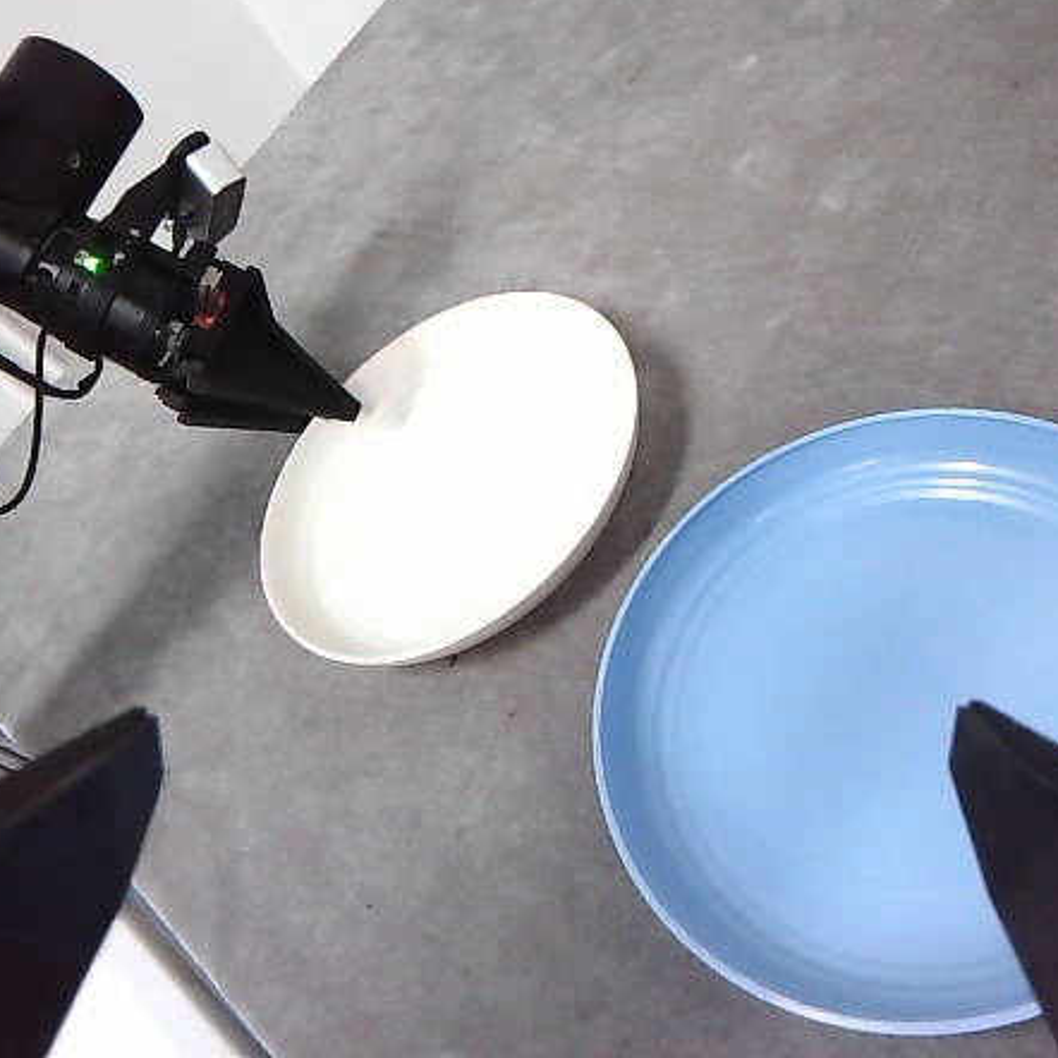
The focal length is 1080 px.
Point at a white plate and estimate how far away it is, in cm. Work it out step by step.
Position in the image: (427, 520)
Opposite edges: (296, 637), (609, 324)
Apparent size = sqrt((609 - 296)^2 + (637 - 324)^2) = 443 px
Physical size: about 19.4 cm
Distance from the camera = focal length * physical size / apparent size = 1080 * 19.4 / 443 = 47.3 cm
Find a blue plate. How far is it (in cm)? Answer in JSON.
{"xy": [910, 566], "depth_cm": 36.3}
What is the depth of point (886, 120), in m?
0.501
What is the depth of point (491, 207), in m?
0.626
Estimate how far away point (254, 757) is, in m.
0.475
